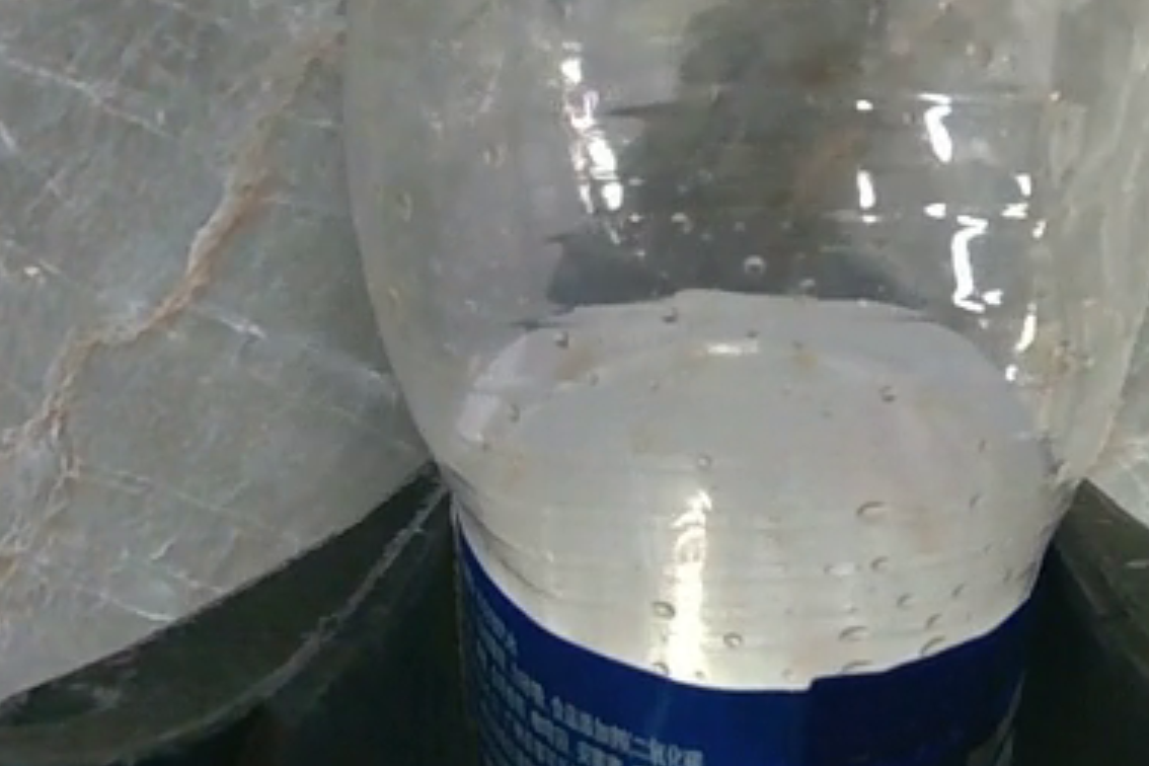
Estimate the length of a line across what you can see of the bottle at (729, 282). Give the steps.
Real size ≈ 8.6 cm
Opposite edges: (369, 282), (1147, 282)
Size in the image = 1147 - 369 = 778 px
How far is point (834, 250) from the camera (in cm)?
13.8
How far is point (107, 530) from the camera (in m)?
0.154
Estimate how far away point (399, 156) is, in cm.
13.6
